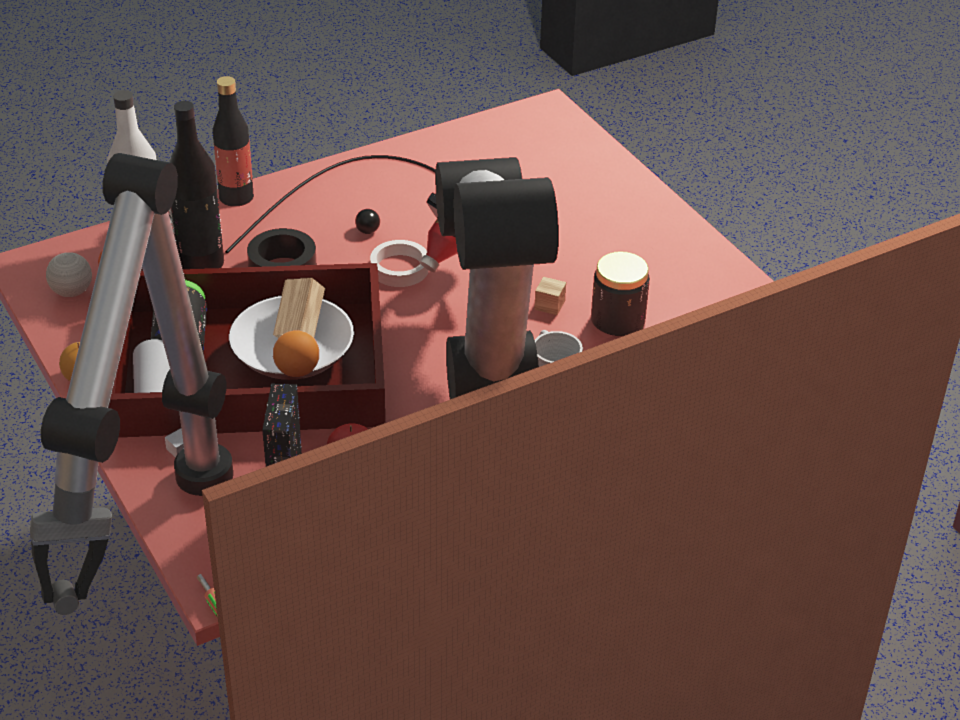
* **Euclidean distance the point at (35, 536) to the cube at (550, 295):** 1.01m
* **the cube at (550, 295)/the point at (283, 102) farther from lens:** the point at (283, 102)
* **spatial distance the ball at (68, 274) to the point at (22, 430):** 1.17m
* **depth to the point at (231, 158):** 2.89m
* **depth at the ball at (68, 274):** 2.71m
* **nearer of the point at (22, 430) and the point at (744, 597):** the point at (744, 597)
